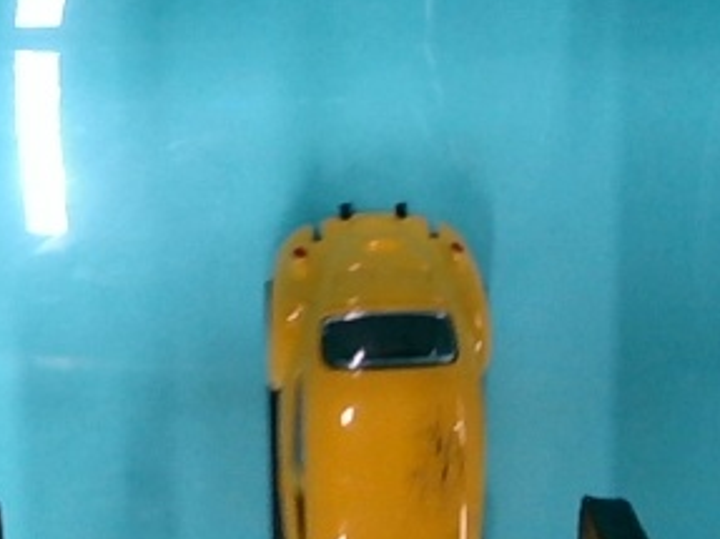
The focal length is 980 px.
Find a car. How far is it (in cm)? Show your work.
Location: (380, 455)
Edges: (272, 457), (485, 457)
Size in pixels = 485 − 272 = 213 px
Actual size ≈ 3.8 cm
Distance = focal length × actual size ÷ size in pixels = 980 × 3.8 ÷ 213 = 17.5 cm
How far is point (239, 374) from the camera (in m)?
0.209
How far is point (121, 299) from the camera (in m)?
0.205
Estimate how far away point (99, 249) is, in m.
0.204
